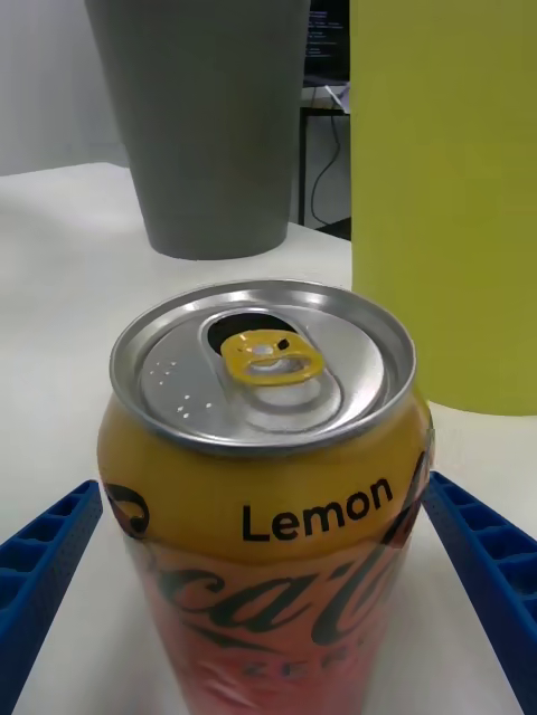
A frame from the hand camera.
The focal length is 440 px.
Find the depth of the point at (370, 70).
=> Somewhere near 203 mm.
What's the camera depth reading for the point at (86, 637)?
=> 157 mm or so.
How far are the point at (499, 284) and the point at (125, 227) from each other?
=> roughly 492 mm
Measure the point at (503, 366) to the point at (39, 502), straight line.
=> It's about 244 mm.
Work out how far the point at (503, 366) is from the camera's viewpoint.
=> The point at (503, 366) sits about 232 mm away.
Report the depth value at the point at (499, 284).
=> It's 206 mm away.
